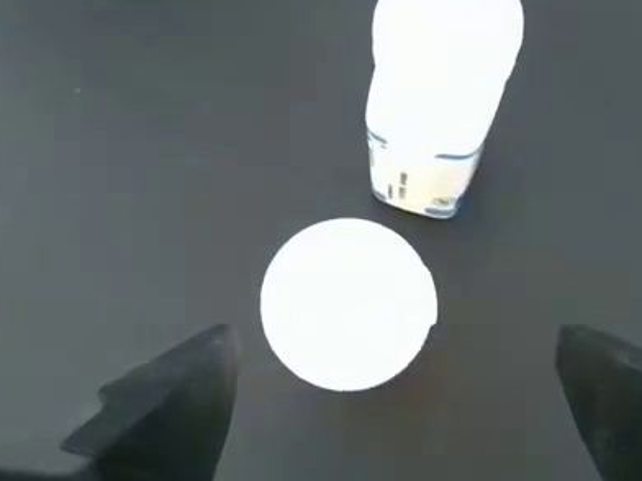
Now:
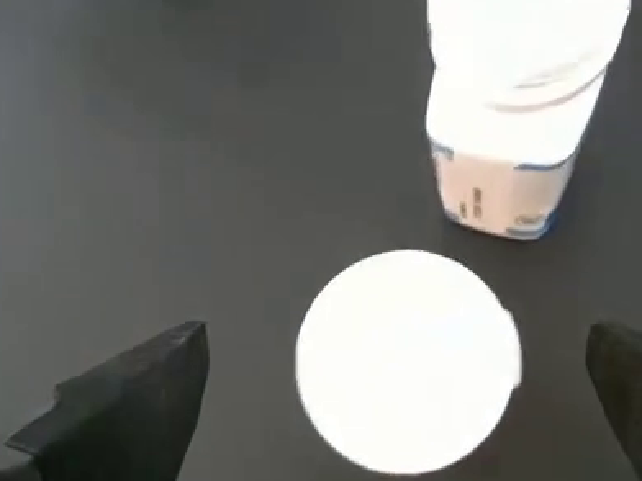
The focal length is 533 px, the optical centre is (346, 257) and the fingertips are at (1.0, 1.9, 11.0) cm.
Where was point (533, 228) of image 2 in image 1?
[446, 208]
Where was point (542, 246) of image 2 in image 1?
[456, 225]
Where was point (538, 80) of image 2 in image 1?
[457, 88]
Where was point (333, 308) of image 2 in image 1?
[294, 268]
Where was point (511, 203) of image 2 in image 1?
[430, 186]
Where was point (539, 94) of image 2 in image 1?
[458, 96]
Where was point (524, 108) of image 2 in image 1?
[446, 106]
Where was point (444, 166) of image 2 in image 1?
[378, 152]
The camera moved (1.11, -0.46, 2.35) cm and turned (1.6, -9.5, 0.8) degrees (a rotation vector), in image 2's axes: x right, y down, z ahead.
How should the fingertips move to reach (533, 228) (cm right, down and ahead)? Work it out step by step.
Same point in image 1: (446, 208)
Lens distortion: small
Corrected for the turn = (446, 208) rotated by (-1.6, 9.5, -0.8) degrees = (540, 219)
Shift in y = 219 - 228 = -9 px, too small to triangulate
Depth by eye ≈ 16.2 cm
Right of the camera = (x - centre x) * depth / focal length = (533 - 346) * 16.2 / 533 = 5.7 cm
Down from the camera = (y - centre y) * depth / focal length = (228 - 257) * 16.2 / 533 = -0.9 cm
Offset = (right, down, depth) - fingertips = (5.7, -0.9, 16.2) - (1.0, 1.9, 11.0) = (4.7, -2.8, 5.2) cm
Would the fingertips close on that exact spot? no
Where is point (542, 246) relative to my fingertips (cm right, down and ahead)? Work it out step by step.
Same point in image 1: (456, 225)
Lens distortion: small, but there's too little parallax to triangulate reliably
Depth by eye ≈ 17.4 cm
Right of the camera = (x - centre x) * depth / focal length = (542 - 346) * 17.4 / 533 = 6.4 cm
Down from the camera = (y - centre y) * depth / focal length = (246 - 257) * 17.4 / 533 = -0.4 cm
Offset = (right, down, depth) - fingertips = (6.4, -0.4, 17.4) - (1.0, 1.9, 11.0) = (5.4, -2.3, 6.4) cm
Would the fingertips close on that exact spot? no
